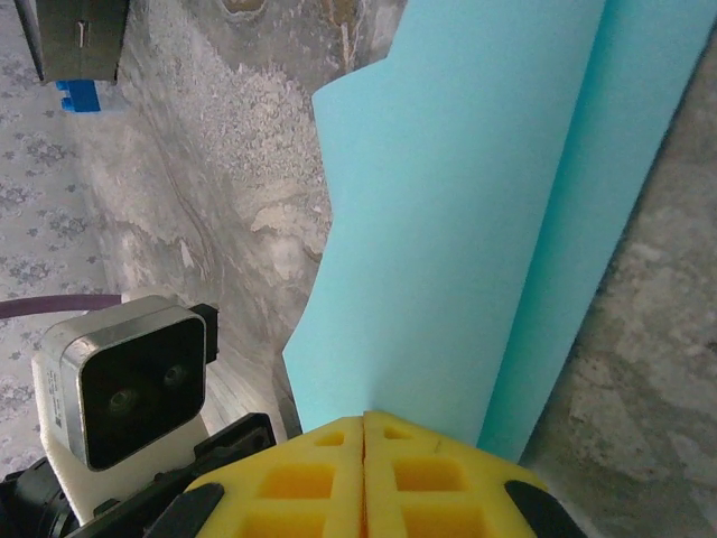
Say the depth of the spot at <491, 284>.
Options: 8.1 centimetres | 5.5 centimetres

8.1 centimetres

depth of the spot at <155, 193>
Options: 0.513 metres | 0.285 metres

0.285 metres

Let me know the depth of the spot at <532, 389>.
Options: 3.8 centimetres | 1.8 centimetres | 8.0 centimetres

8.0 centimetres

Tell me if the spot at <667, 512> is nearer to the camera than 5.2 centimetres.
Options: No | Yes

No

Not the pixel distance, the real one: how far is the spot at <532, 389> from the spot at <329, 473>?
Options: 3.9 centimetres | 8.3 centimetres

3.9 centimetres

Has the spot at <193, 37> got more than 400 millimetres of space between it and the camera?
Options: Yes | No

No

